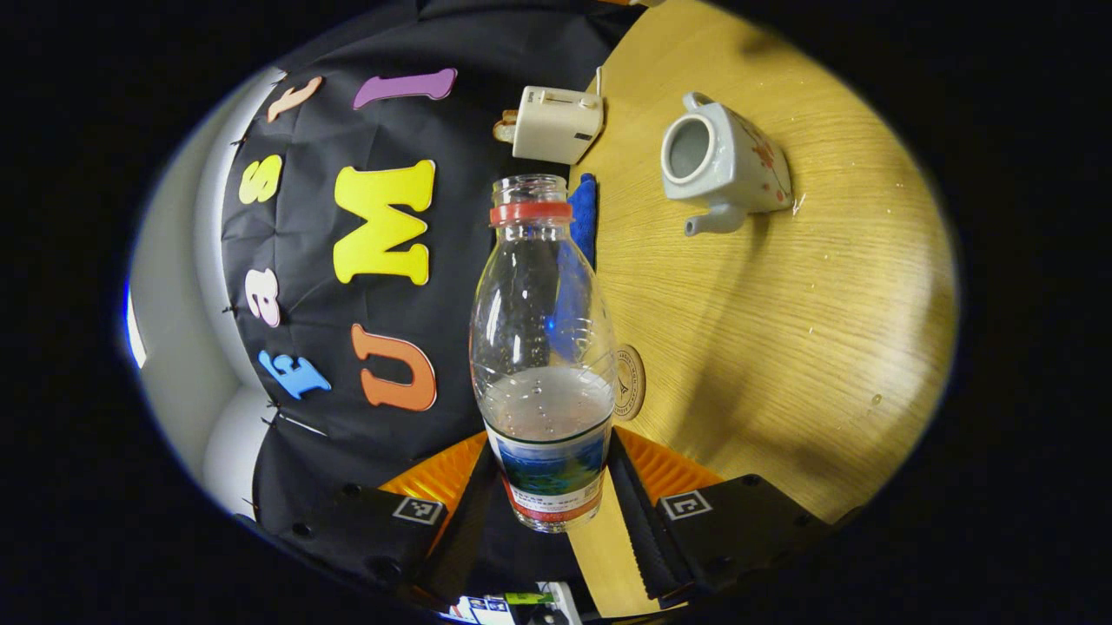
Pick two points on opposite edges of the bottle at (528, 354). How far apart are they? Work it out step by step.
True size ≈ 5.3 cm
Endpoints: (470, 360), (613, 347)
Size in the image = √((613 − 470)² + (360 − 347)²) = 144 px
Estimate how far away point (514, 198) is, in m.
0.088
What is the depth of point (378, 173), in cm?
49.7
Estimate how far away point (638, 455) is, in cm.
10.4
